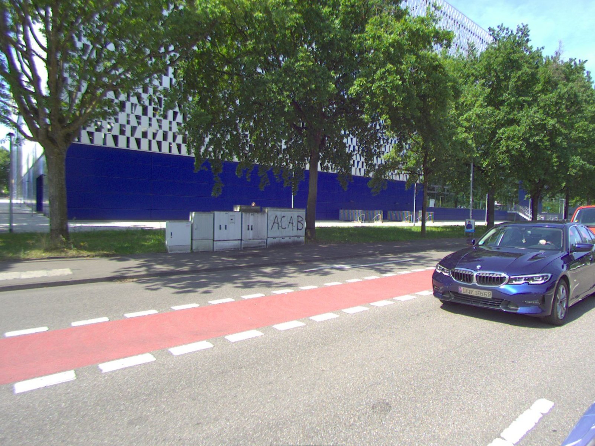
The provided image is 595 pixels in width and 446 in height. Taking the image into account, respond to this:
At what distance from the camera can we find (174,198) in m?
27.8

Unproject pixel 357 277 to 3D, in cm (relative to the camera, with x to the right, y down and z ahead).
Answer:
(148, 131, 909)

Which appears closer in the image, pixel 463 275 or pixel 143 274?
pixel 463 275

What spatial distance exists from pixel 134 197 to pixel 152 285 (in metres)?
19.8

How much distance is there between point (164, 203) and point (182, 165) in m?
3.13

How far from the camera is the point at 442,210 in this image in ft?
167

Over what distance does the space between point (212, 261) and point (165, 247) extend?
8.42 feet

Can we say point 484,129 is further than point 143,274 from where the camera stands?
Yes

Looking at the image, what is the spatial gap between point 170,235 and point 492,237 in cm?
1005

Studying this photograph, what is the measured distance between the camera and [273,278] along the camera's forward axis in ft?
29.5

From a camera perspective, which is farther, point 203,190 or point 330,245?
point 203,190

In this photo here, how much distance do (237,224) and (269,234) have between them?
63.1 inches

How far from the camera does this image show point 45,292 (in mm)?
7492

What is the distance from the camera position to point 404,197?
4528 cm

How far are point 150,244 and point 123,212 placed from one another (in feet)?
45.2

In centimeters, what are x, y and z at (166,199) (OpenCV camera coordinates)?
(-959, -169, 2745)

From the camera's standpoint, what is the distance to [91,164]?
80.0 feet

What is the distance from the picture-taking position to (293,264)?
12.1 metres

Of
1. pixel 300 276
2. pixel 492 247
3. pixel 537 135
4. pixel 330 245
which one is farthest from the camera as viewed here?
pixel 537 135

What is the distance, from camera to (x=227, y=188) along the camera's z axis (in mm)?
30440

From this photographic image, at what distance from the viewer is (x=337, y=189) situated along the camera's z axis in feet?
125

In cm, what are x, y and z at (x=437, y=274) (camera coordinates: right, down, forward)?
(230, 81, 601)

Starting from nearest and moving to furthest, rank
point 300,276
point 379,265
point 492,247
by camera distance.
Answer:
point 492,247, point 300,276, point 379,265
